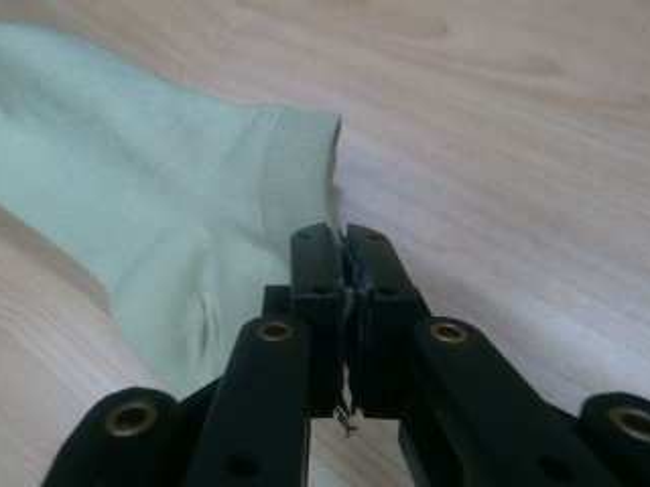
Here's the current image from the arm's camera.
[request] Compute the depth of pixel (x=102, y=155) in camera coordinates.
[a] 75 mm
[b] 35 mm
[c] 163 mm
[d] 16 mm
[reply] c
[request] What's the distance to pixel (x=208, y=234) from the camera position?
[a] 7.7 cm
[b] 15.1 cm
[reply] b
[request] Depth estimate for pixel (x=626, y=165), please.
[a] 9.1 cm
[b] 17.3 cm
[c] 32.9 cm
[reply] b
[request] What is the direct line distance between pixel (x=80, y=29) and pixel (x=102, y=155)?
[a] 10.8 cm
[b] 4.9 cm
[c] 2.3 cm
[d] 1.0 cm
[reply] a
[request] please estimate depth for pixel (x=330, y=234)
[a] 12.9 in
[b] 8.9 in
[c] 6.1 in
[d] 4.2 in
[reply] d
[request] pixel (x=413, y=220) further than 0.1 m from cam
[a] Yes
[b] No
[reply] a
